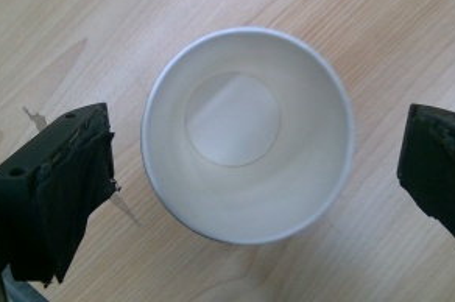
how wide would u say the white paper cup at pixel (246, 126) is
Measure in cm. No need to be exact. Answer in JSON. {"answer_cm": 7}
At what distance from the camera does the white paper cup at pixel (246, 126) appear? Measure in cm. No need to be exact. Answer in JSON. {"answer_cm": 19}
